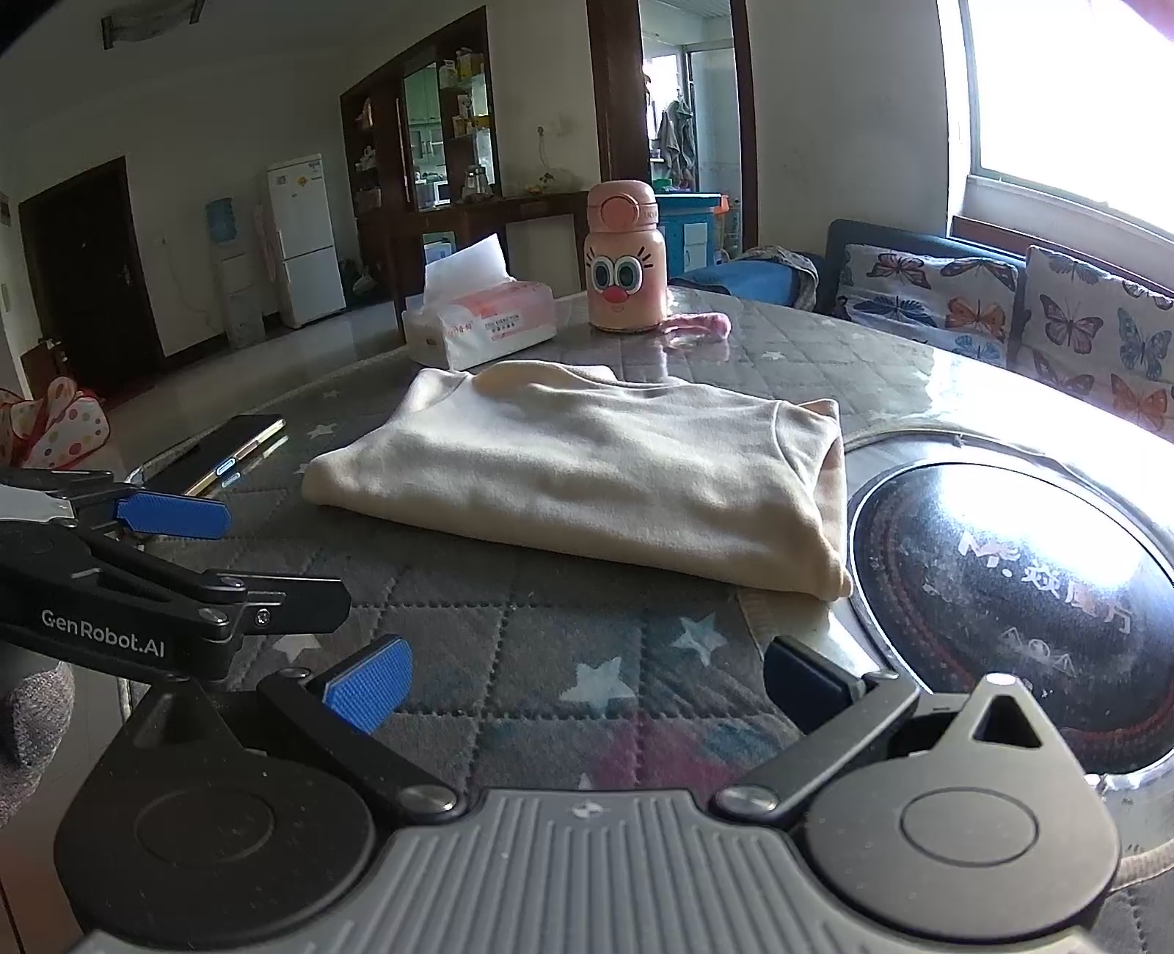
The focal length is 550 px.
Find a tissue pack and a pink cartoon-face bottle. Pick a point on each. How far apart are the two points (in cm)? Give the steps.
Tissue pack: at (470, 329), depth ≈ 45.2 cm
Pink cartoon-face bottle: at (625, 256), depth ≈ 47.8 cm
Offset across the image ≈ 16.1 cm
Depth offset = 47.8 − 45.2 = 2.6 cm
Distance = √(offset across the image² + depth offset²) = √(16.1² + 2.6²) = 16.3 cm
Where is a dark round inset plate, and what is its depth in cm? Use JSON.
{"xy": [980, 568], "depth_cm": 21.4}
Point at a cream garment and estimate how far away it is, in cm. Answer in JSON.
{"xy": [674, 475], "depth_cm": 24.7}
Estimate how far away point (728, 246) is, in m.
3.607
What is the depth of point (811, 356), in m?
0.453
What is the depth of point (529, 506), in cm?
24.7
